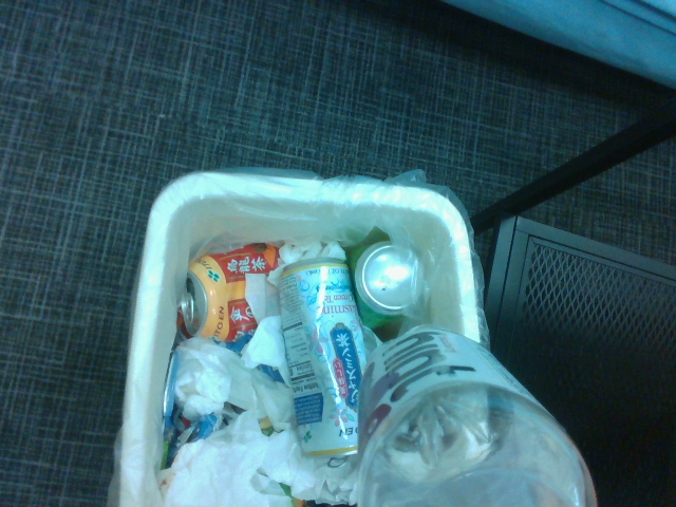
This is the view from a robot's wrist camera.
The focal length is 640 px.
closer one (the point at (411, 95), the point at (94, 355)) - the point at (94, 355)
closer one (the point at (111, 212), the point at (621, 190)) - the point at (111, 212)
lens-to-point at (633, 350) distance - 732 mm
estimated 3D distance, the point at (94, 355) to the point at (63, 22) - 346 mm
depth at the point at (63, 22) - 673 mm
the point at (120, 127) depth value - 671 mm
